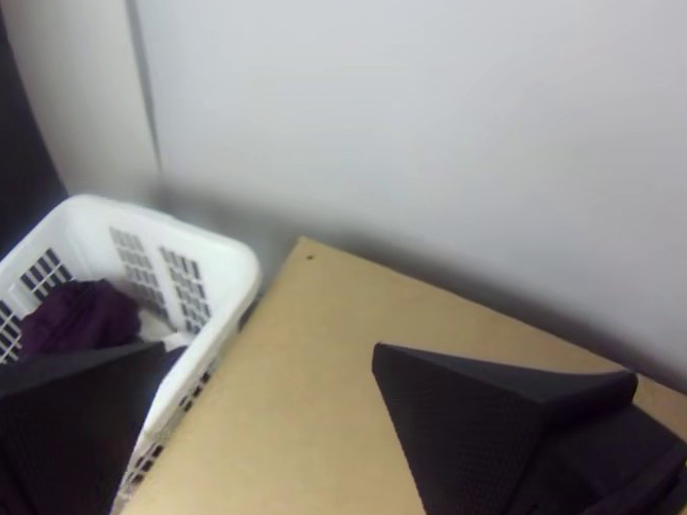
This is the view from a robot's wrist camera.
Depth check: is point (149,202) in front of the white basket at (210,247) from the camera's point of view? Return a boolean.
false

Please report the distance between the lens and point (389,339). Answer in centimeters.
38.0 cm

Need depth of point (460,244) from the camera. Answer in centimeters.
52.1 cm

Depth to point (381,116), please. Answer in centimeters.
43.4 cm

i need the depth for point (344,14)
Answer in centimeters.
35.5 cm

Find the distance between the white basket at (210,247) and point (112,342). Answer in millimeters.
217 mm

